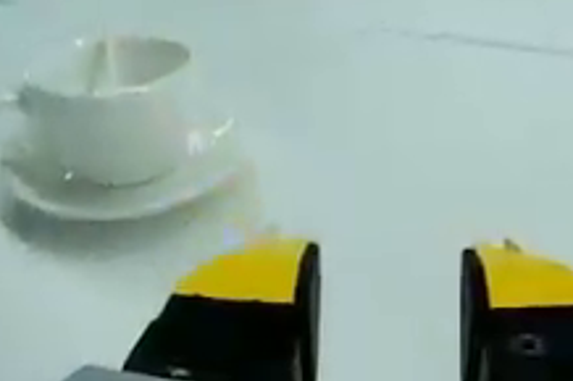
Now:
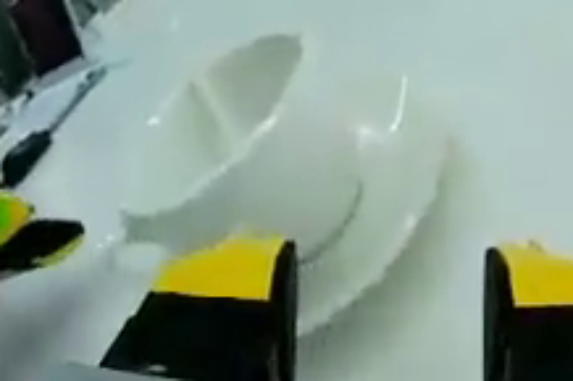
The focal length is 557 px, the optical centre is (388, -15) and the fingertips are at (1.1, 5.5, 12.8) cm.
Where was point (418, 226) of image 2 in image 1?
[199, 202]
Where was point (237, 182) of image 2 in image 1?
[103, 109]
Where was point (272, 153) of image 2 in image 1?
[133, 107]
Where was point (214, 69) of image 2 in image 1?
[120, 38]
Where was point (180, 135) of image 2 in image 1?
[81, 59]
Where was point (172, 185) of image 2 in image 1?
[59, 81]
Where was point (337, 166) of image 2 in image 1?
[169, 144]
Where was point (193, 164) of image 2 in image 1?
[75, 79]
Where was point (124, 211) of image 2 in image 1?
[26, 82]
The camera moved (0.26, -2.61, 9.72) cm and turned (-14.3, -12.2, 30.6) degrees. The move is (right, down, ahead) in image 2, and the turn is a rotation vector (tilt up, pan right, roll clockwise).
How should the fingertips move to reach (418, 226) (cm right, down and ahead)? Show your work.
Same point in image 1: (199, 202)
Lens distortion: too large to triangulate
Depth by eye ≈ 19.3 cm
Right of the camera ≈ 1.1 cm
Down from the camera ≈ 9.0 cm
Offset = (right, down, depth) - fingertips = (1.1, 9.0, 19.3) - (1.1, 5.5, 12.8) = (0.0, 3.5, 6.5) cm
Would closing now pinch that exact spot? no
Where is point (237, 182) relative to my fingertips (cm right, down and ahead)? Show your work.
Same point in image 1: (103, 109)
Lens distortion: too large to triangulate
Depth by eye ≈ 15.4 cm
Right of the camera ≈ -4.5 cm
Down from the camera ≈ 5.9 cm
Offset = (right, down, depth) - fingertips = (-4.5, 5.9, 15.4) - (1.1, 5.5, 12.8) = (-5.6, 0.4, 2.6) cm
Would closing now pinch that exact spot? no
